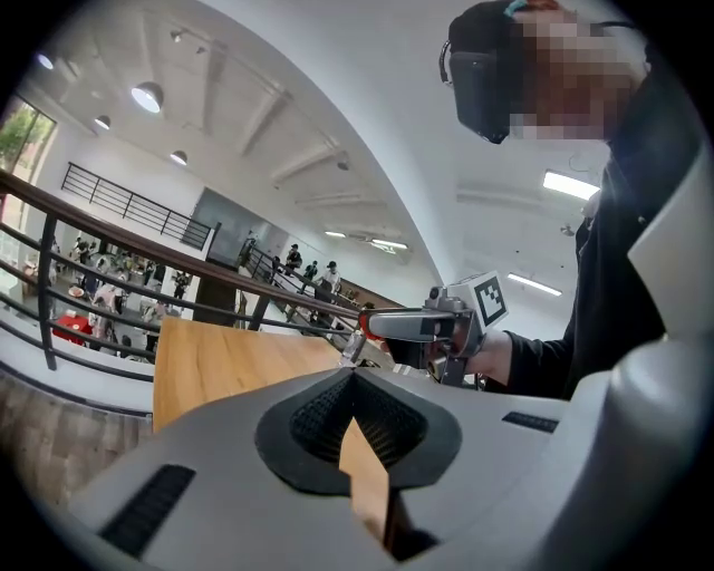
<question>Less than 2 m between the lens and the surface at 257,174? Reply YES or NO.</question>
<answer>NO</answer>
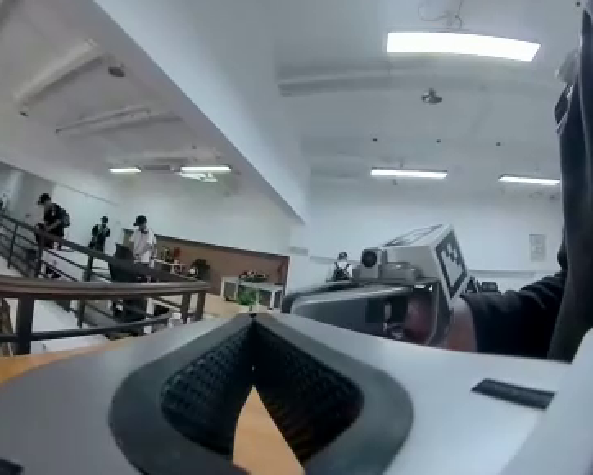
<question>Less than 1 m between the lens and the surface at 343,90? Reply YES or NO.</question>
<answer>NO</answer>
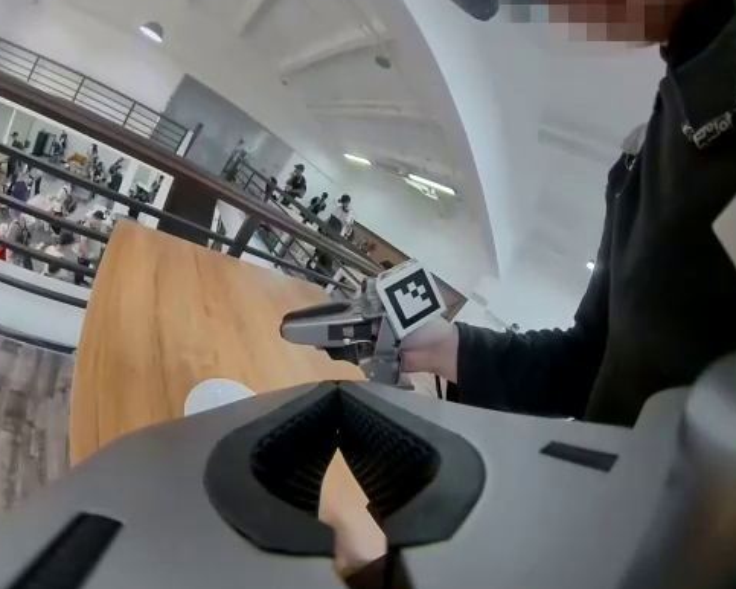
<question>Less than 3.5 m between the lens and the surface at 287,136? Reply YES or NO.</question>
<answer>NO</answer>
